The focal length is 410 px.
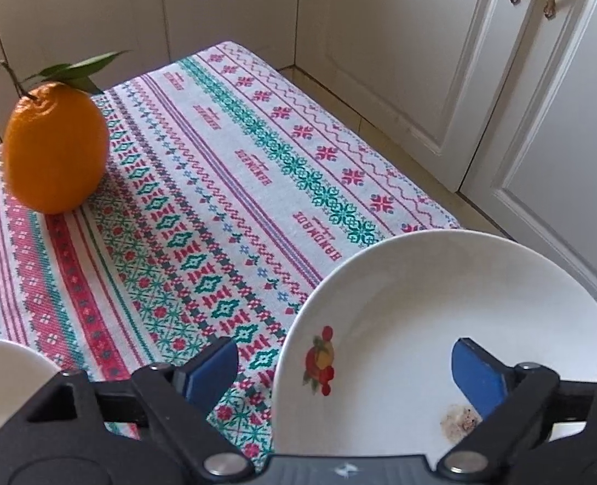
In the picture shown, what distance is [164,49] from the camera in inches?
34.73

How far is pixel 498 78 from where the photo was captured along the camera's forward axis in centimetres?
62.1

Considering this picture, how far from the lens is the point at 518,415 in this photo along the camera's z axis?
6.8 centimetres

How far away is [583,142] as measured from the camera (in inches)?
21.47

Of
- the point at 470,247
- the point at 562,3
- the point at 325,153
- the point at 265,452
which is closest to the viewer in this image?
the point at 265,452

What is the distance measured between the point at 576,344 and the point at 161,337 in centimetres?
21.2

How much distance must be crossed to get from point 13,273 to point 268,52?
3.394ft

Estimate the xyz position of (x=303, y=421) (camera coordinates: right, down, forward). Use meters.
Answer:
(0.001, 0.072, 0.154)

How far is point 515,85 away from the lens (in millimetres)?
610

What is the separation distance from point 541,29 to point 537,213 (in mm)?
361

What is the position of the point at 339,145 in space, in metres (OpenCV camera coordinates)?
(0.029, -0.070, 0.289)

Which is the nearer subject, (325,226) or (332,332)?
(332,332)

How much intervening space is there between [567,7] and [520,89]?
7.19 inches

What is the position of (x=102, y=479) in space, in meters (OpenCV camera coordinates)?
(-0.034, 0.038, 0.053)

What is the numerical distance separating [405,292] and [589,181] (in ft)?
1.954

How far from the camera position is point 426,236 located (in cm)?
19.1

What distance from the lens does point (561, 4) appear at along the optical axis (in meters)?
0.453

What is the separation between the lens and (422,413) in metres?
0.174

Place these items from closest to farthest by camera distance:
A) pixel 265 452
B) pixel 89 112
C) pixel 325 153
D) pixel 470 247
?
pixel 265 452 < pixel 470 247 < pixel 89 112 < pixel 325 153

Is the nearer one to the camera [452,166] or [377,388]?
[377,388]

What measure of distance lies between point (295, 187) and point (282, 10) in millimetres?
934

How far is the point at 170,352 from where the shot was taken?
19.5 centimetres

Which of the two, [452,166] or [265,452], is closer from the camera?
[265,452]
